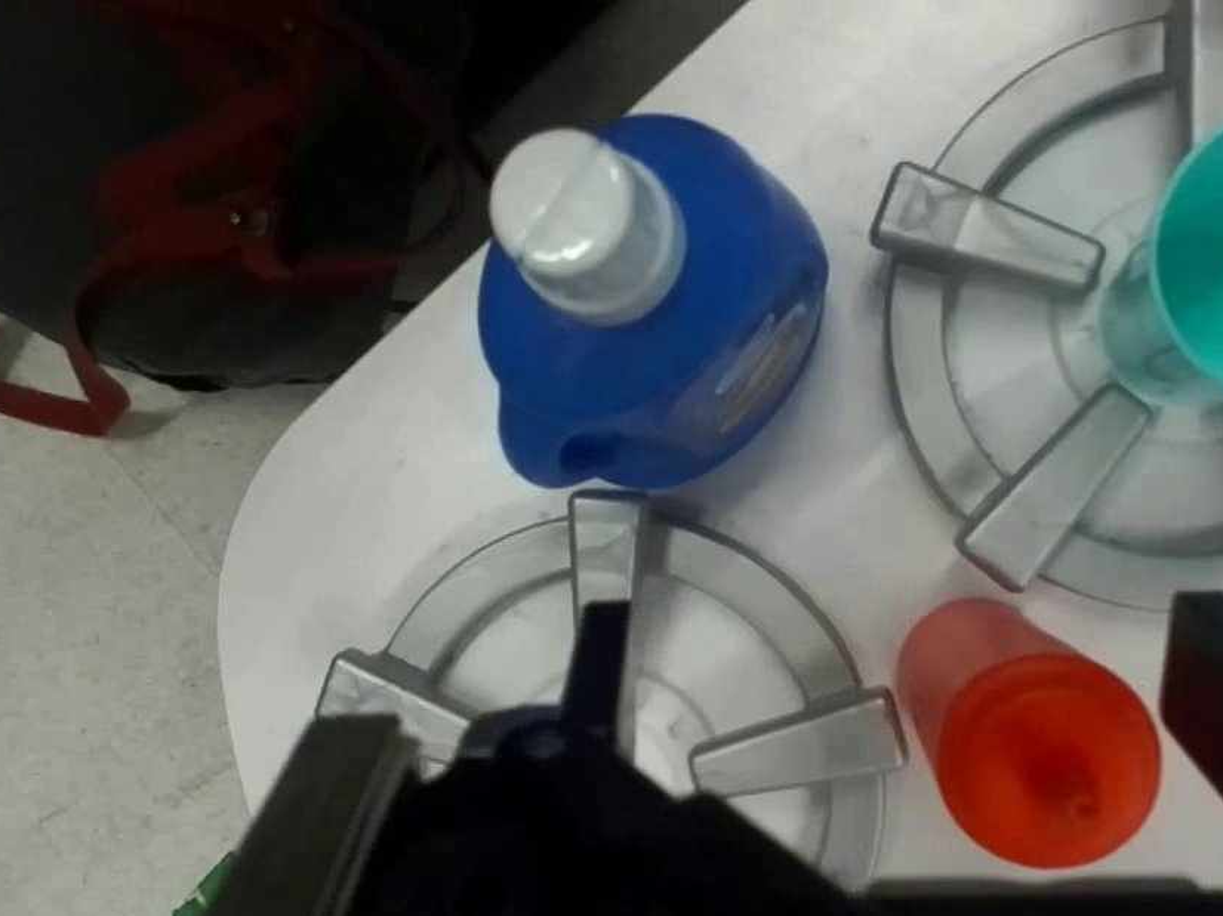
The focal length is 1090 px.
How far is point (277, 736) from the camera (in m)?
0.29
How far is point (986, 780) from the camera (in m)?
0.17
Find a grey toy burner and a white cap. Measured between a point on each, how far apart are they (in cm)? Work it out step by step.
Grey toy burner: pixel (1120, 497), depth ~ 24.4 cm
White cap: pixel (587, 216), depth ~ 14.1 cm
Offset in the image plane ~ 11.3 cm
Depth offset = 24.4 - 14.1 = 10.3 cm
Total distance = sqrt(offset in the image plane**2 + depth offset**2) = sqrt(11.3**2 + 10.3**2) = 15.3 cm
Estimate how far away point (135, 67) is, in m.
0.57
